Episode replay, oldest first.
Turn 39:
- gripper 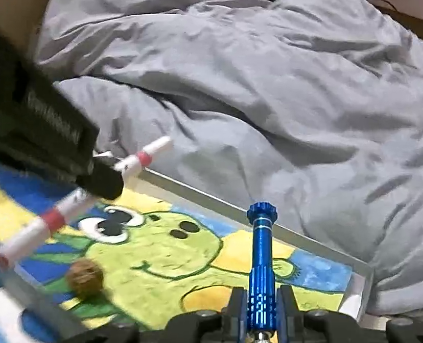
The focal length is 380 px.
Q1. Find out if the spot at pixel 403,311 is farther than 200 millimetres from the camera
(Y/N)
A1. Y

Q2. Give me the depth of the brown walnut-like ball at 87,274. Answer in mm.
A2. approx. 260 millimetres

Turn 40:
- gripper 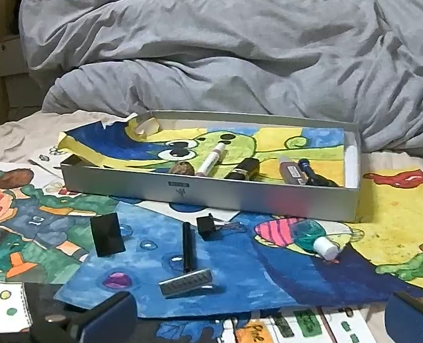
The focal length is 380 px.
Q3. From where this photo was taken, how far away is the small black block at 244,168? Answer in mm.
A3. approx. 434 millimetres

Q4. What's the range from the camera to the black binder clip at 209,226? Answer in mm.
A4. approx. 345 millimetres

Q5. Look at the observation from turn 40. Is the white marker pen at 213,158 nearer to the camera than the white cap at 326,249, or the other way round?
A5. the white cap

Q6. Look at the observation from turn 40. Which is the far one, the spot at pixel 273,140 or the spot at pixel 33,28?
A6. the spot at pixel 33,28

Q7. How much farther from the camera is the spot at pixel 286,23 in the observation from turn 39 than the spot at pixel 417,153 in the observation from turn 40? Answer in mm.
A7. 139 millimetres

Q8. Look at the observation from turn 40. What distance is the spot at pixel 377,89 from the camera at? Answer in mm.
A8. approx. 531 millimetres

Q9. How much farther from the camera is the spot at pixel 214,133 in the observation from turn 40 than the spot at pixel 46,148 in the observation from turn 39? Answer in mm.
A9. 488 millimetres

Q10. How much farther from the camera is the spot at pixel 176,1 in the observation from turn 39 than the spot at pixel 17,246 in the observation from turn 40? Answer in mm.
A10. 437 millimetres

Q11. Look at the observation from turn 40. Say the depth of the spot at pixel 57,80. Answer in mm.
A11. approx. 854 millimetres

